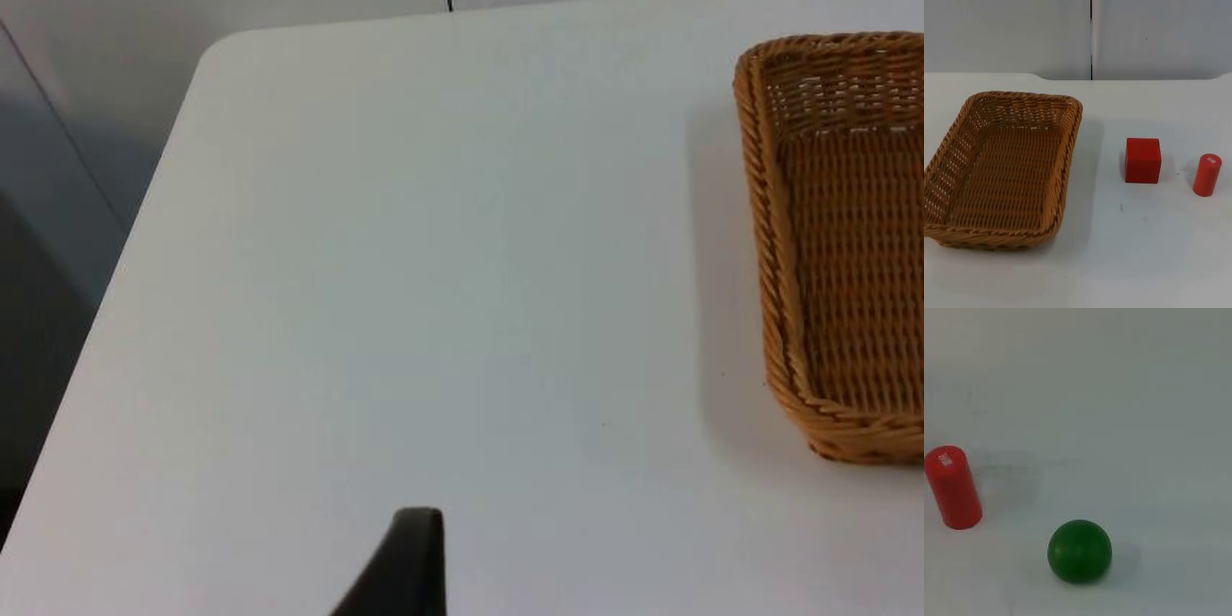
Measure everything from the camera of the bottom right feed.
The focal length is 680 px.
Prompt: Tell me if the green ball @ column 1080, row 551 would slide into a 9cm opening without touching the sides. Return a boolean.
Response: True

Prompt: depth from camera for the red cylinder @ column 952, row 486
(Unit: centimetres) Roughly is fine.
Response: 47cm

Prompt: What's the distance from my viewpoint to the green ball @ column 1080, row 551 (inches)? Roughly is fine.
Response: 18in

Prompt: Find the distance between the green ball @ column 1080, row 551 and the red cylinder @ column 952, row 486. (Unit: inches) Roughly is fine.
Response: 4in

